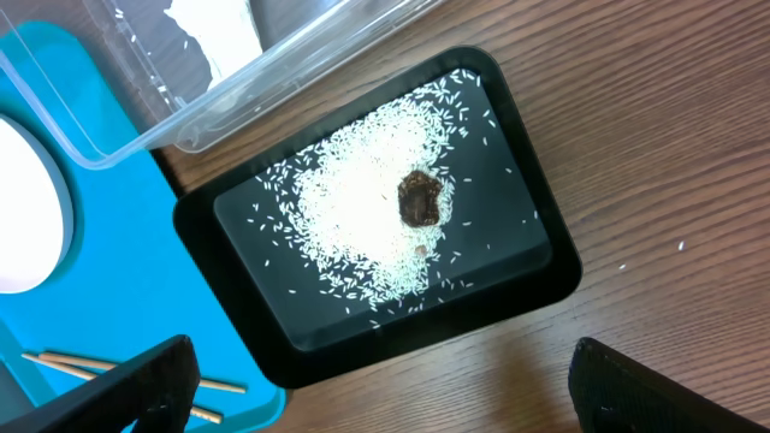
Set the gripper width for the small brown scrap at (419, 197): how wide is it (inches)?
That'd be about 1.2 inches.
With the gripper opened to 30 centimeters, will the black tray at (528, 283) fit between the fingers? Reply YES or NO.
YES
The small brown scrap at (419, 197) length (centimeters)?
I'd guess 4.6 centimeters.
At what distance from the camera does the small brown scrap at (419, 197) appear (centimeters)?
The camera is 30.9 centimeters from the small brown scrap at (419, 197).
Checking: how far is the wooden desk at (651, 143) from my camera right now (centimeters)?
Looks like 27.6 centimeters.
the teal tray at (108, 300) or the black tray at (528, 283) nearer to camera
Should be the black tray.
